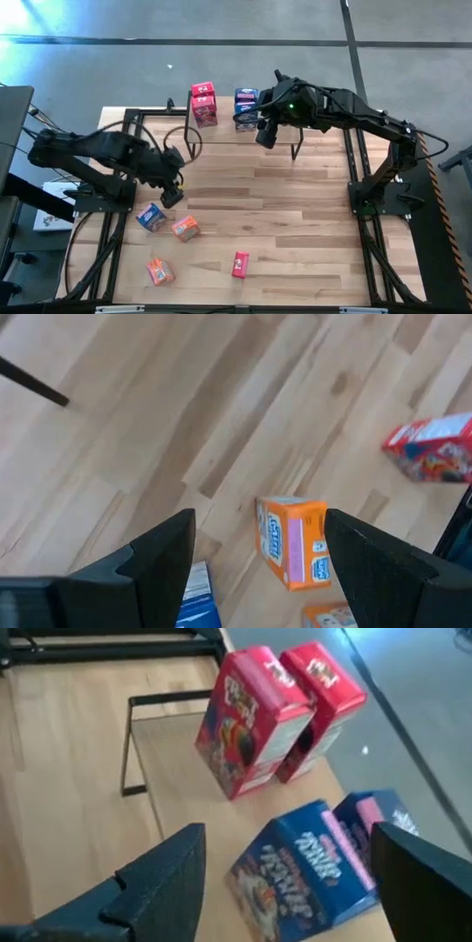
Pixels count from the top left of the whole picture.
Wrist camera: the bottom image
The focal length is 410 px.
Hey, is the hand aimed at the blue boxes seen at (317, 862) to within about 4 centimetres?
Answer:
No.
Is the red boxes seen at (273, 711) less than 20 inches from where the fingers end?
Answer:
Yes.
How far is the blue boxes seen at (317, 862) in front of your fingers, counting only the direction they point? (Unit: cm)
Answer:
11.0 centimetres.
